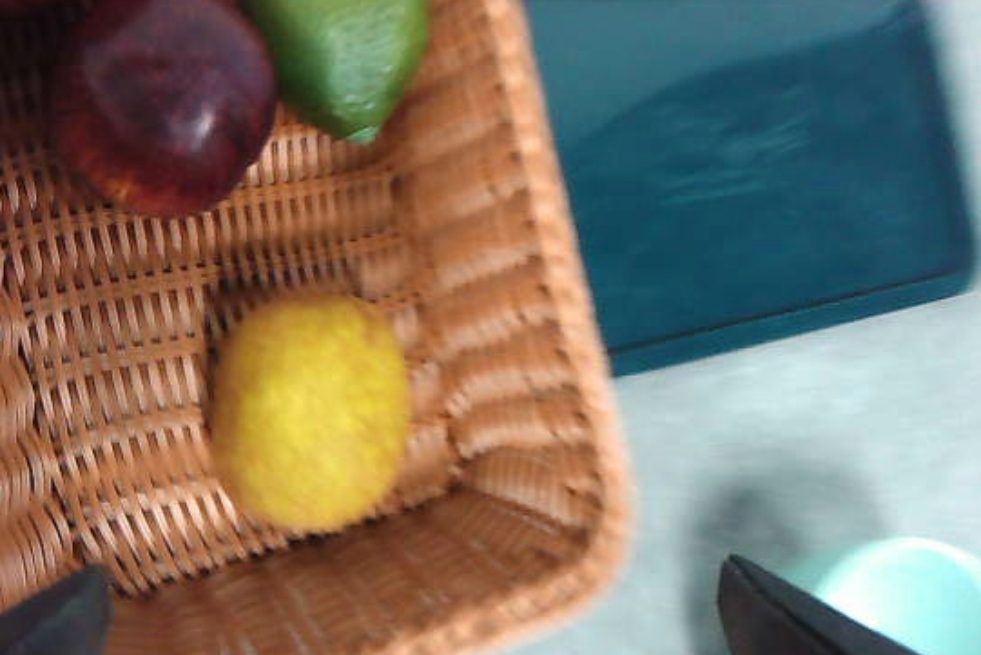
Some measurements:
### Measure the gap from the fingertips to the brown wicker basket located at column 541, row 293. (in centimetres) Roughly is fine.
roughly 15 centimeters

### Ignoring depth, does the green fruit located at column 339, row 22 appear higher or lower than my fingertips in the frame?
higher

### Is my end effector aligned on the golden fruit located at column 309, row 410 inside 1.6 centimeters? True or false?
false

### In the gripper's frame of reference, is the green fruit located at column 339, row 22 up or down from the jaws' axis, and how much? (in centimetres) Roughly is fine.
up 9 centimeters

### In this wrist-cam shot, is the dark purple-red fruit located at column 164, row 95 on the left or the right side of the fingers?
left

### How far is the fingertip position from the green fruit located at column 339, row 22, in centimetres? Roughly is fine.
roughly 18 centimeters

